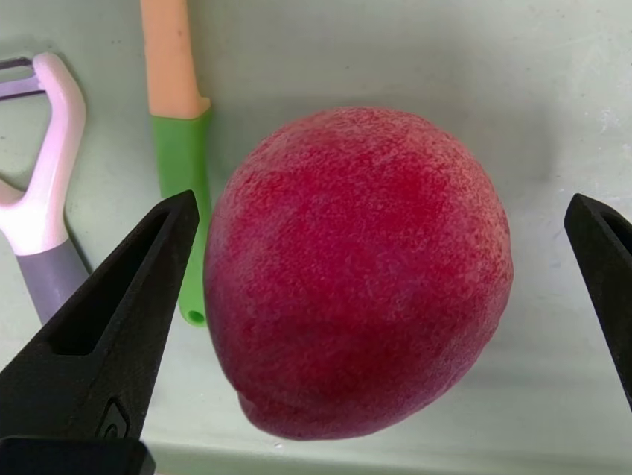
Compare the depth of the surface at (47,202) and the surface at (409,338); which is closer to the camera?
the surface at (409,338)
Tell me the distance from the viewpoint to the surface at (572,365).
approximately 15.9 centimeters
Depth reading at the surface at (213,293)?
approximately 9.4 centimeters
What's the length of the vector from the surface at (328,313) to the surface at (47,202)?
approximately 11.6 centimeters
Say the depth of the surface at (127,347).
approximately 8.2 centimeters
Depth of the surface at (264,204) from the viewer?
approximately 8.9 centimeters
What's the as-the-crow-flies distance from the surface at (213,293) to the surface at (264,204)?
approximately 2.0 centimeters
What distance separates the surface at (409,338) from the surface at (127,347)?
approximately 4.7 centimeters
